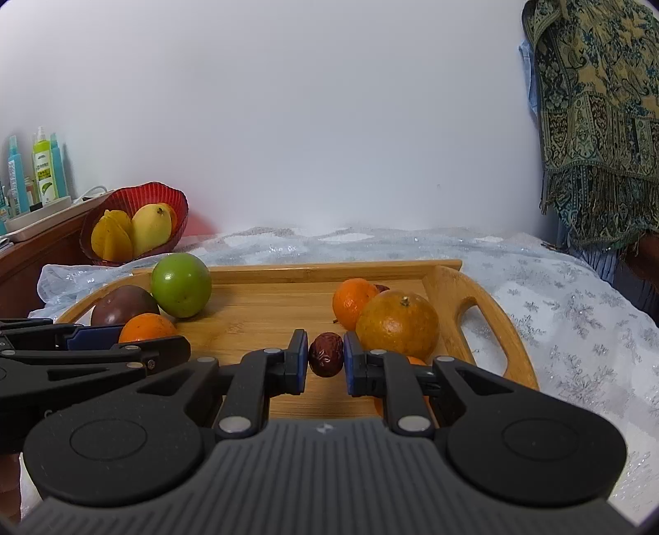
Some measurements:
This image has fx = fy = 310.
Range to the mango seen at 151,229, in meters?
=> Roughly 0.422m
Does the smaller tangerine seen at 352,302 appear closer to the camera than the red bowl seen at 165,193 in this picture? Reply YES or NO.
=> YES
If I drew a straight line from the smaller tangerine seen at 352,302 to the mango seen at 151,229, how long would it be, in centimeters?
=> Roughly 36.7cm
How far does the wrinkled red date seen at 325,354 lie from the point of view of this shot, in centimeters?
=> Roughly 12.8cm
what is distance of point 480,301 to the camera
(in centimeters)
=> Roughly 20.1cm
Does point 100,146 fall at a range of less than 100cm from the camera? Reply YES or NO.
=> YES
